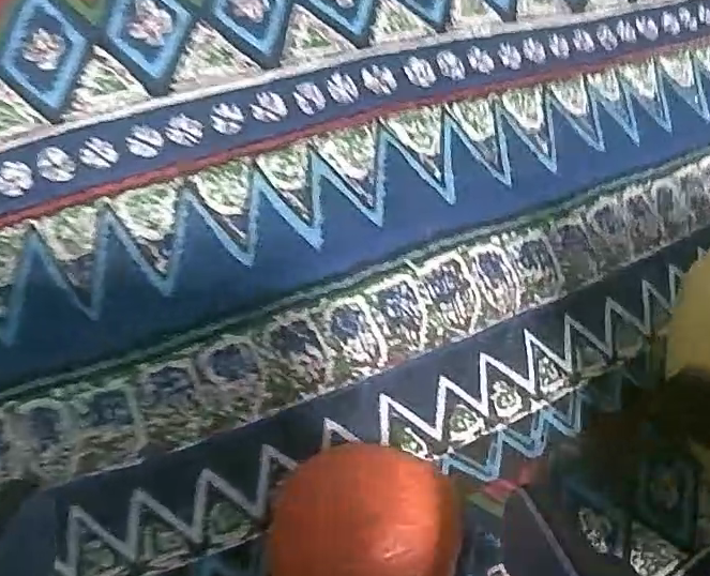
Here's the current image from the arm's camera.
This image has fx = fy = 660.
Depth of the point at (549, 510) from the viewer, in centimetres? Maybe 10.4 centimetres.
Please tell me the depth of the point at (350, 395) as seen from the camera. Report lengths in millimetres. It's roughly 187 millimetres from the lens.
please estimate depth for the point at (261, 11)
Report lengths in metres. It's about 0.218 metres away.
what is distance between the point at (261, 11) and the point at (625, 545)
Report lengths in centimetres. Roughly 21.7 centimetres.
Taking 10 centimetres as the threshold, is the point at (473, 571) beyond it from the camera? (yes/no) yes
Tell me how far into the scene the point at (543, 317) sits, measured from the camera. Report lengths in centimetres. Roughly 21.1 centimetres.
